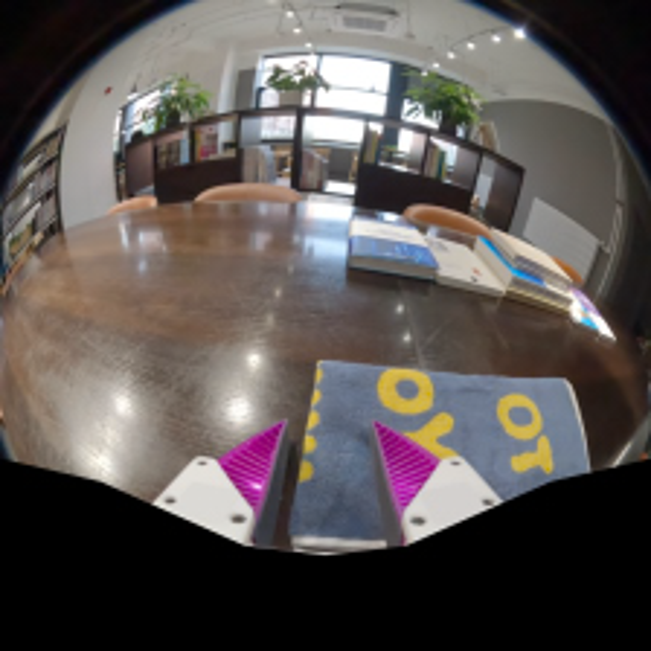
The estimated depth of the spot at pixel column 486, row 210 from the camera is 1599 millimeters.
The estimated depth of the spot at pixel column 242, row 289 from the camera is 339 millimeters.
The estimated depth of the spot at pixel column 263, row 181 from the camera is 1421 millimeters.
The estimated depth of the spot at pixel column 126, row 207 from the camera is 757 millimeters.
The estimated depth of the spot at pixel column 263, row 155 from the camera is 1301 millimeters.
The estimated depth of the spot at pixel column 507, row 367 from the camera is 270 millimeters.
